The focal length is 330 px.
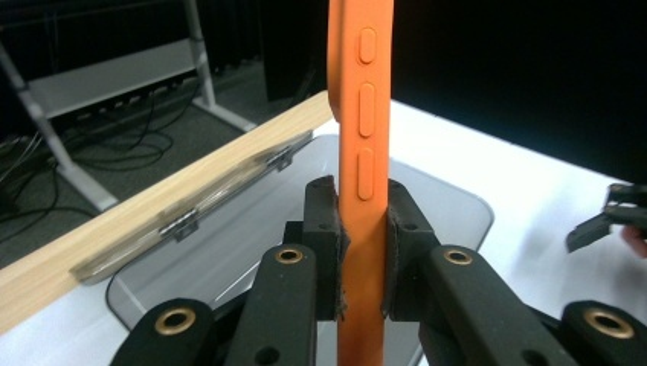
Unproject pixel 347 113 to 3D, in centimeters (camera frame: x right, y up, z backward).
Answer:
(0.6, 1.7, -8.0)

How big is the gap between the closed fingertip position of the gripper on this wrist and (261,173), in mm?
186

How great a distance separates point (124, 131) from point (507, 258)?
1920 millimetres

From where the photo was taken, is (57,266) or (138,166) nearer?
(57,266)

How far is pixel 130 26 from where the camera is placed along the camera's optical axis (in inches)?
62.46

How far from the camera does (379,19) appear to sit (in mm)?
78

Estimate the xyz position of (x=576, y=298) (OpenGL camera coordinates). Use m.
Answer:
(0.241, -0.110, -0.313)

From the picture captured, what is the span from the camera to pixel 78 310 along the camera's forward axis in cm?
28.3

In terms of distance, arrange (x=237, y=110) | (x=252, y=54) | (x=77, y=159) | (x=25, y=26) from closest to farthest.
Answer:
(x=25, y=26), (x=77, y=159), (x=237, y=110), (x=252, y=54)

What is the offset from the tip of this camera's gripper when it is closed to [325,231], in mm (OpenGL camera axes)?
(-9, -3, 38)

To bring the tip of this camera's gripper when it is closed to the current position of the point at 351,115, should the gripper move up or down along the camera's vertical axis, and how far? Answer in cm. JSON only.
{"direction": "up", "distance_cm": 2.4}

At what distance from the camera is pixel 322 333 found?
27.8cm

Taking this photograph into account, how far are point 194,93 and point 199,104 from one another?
18.0cm

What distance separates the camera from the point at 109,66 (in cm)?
145.2

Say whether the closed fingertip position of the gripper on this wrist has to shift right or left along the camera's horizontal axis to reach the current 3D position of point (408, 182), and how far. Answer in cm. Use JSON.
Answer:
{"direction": "right", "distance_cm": 6.7}

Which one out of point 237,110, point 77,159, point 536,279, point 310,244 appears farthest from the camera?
point 237,110

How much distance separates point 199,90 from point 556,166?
82.36 inches

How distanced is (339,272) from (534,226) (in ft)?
1.269

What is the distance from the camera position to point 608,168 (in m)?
0.789

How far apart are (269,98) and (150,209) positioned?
1.398 metres

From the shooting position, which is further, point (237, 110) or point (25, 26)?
point (237, 110)

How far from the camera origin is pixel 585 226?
29.8cm

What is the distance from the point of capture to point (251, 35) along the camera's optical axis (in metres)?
2.390

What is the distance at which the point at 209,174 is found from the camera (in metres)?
0.462

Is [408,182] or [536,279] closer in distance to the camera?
[408,182]

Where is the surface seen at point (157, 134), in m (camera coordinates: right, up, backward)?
(-0.875, 0.255, -1.742)

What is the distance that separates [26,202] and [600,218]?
1.836 meters
